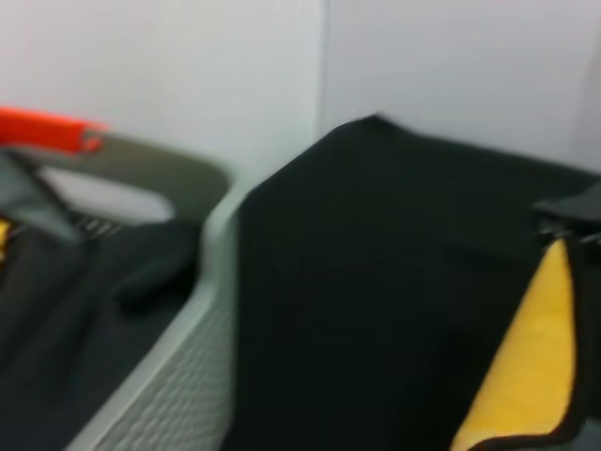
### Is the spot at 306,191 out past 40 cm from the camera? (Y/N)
Y

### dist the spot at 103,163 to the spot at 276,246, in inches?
10.7 in

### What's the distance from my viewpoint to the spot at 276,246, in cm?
59.9 cm

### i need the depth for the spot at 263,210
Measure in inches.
26.2 in

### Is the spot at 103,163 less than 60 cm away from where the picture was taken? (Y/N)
Y

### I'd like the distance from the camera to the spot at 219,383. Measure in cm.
31.7 cm

